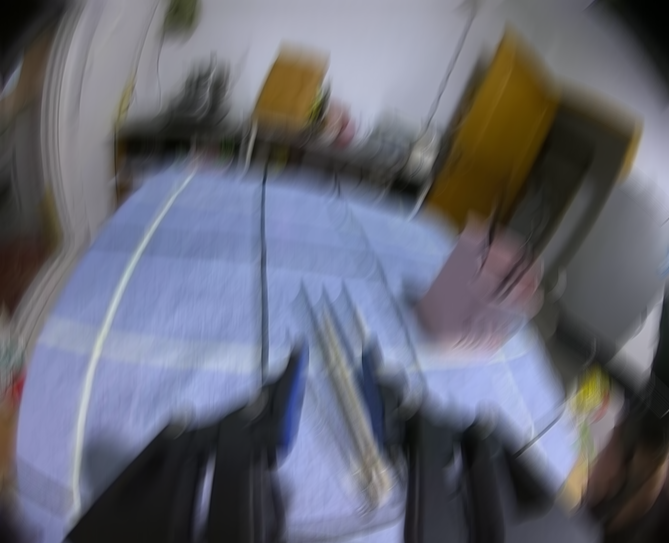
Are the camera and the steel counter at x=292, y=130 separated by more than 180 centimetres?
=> Nope
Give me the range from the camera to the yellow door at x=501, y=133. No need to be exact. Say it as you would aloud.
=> One hundred twenty centimetres
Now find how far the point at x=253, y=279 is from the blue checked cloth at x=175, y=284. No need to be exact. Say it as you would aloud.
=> Nine centimetres
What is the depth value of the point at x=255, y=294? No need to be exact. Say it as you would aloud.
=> Twenty-seven centimetres
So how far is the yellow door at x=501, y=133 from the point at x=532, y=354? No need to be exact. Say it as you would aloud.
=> One hundred sixty-two centimetres
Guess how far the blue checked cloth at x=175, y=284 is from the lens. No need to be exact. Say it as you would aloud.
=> Twenty-four centimetres
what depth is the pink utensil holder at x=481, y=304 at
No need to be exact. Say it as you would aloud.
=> Twenty-five centimetres
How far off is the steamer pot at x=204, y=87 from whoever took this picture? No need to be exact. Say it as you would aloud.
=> Eighty-four centimetres
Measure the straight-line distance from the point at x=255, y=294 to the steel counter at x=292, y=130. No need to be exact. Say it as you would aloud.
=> One hundred nine centimetres
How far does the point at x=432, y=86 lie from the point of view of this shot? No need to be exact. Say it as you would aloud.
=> One hundred twenty-six centimetres
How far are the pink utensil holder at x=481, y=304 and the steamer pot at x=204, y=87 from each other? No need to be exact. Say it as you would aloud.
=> One hundred thirty-eight centimetres
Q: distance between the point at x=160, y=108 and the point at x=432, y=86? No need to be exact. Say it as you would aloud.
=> One hundred sixty-six centimetres
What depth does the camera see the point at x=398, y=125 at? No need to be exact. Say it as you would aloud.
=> One hundred thirty centimetres
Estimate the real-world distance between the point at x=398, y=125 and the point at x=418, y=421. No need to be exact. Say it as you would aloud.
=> One hundred sixty-five centimetres
